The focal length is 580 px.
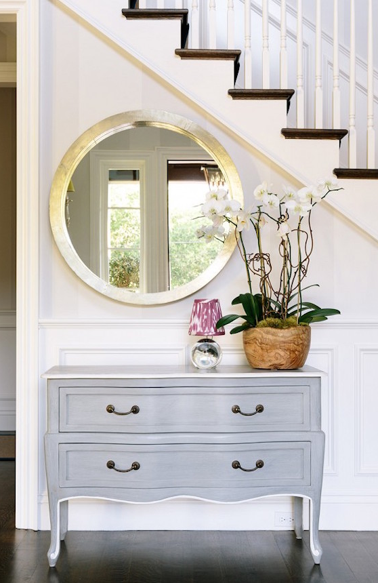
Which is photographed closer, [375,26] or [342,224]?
[342,224]

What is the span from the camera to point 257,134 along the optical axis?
2768mm

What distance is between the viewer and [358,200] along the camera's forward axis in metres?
2.76

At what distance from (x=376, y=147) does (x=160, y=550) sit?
2381 millimetres

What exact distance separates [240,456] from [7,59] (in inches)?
137

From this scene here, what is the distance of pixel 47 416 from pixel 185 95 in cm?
163

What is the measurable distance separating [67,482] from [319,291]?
1.45 m

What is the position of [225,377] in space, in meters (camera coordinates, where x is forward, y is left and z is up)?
(2.46, -0.16, -0.36)

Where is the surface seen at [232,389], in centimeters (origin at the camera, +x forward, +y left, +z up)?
(245, -18, -41)

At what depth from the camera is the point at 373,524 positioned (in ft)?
9.09

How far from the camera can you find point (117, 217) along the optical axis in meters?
2.83

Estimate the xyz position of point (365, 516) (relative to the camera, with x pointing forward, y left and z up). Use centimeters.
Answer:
(277, -84, -106)

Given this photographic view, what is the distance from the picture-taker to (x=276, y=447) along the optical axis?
7.98 feet

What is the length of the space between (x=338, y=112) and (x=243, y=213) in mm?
698

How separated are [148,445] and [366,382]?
1.13 metres

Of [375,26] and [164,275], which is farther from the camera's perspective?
[375,26]

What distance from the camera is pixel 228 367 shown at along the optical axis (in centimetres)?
271

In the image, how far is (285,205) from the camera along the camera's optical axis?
2698 millimetres

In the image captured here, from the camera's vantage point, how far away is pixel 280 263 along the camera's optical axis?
2835 millimetres

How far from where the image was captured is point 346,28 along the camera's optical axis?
3.58 metres
